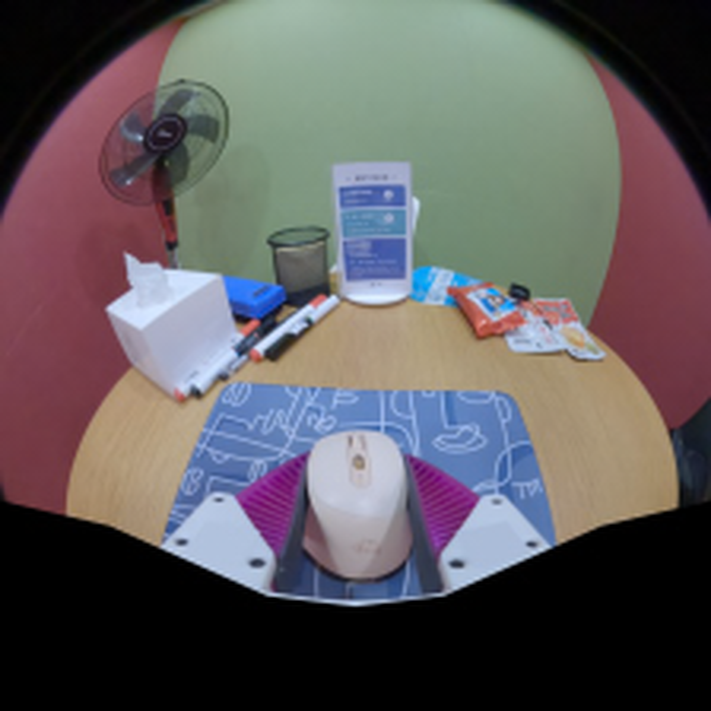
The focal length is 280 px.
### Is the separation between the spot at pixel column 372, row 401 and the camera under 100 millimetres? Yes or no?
No.

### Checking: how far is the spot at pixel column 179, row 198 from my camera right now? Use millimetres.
Roughly 964 millimetres.

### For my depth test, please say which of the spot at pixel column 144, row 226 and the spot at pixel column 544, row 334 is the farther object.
The spot at pixel column 144, row 226.

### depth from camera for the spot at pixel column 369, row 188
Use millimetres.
Roughly 311 millimetres.

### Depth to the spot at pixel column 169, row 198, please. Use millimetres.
Roughly 627 millimetres.

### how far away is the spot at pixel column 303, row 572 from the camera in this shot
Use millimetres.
Roughly 136 millimetres.

